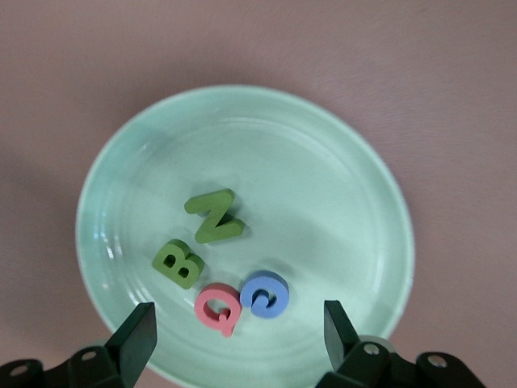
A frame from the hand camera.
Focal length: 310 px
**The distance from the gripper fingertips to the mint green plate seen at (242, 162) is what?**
8.3 centimetres

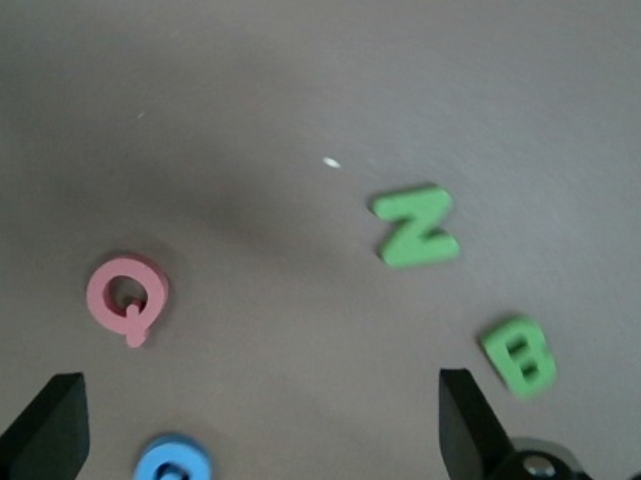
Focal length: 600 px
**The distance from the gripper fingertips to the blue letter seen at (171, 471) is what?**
13.1 centimetres

